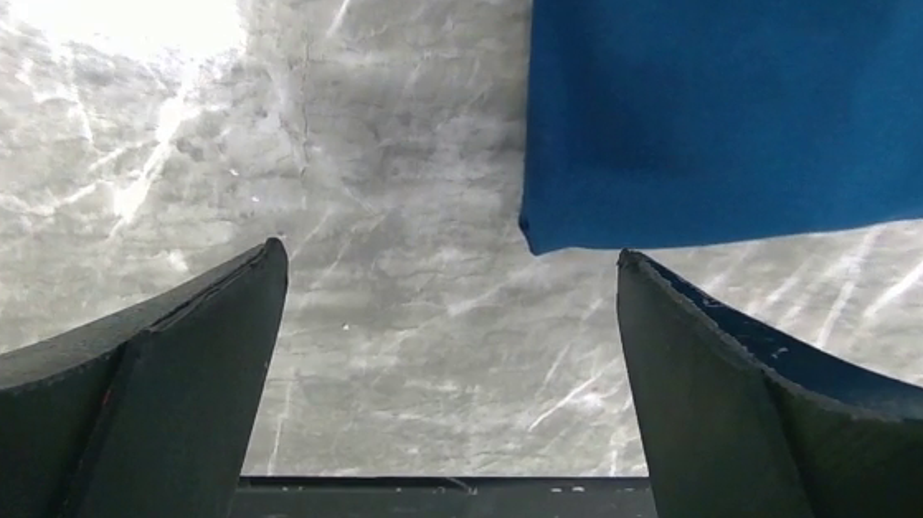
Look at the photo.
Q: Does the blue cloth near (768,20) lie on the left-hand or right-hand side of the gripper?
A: right
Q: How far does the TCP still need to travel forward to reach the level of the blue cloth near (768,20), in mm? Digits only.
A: 84
